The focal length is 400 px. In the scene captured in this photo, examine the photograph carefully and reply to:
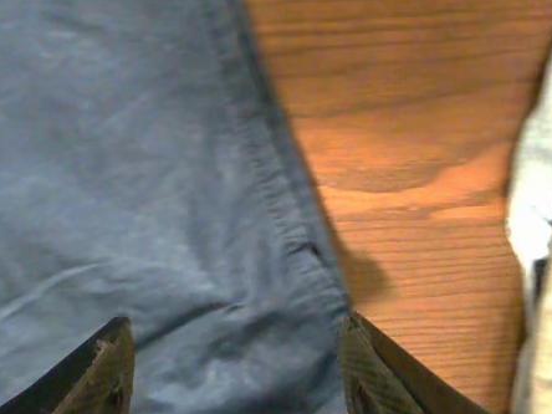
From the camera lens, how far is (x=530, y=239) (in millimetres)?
190

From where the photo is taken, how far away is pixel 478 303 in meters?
0.203

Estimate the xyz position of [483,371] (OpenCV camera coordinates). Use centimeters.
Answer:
(10.1, 8.1, 21.1)

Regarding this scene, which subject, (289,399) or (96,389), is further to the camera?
(289,399)

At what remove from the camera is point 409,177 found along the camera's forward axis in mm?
188

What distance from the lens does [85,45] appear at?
16.3 centimetres

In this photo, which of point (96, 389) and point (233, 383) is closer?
point (96, 389)

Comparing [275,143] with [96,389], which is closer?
[96,389]

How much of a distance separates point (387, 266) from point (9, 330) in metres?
0.183

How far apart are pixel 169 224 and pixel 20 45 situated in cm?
10.0

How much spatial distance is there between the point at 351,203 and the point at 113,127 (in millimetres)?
111

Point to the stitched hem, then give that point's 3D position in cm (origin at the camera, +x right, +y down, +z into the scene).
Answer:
(267, 192), at (-0.4, -0.7, 18.3)

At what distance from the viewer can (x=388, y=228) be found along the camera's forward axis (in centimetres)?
19.2

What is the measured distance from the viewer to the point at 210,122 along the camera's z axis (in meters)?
0.175

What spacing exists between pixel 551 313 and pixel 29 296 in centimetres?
23.4

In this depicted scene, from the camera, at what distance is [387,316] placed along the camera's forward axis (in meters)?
0.200

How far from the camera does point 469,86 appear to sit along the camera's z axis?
18.3 centimetres

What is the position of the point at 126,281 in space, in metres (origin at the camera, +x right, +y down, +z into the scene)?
(-0.070, 0.035, 0.184)
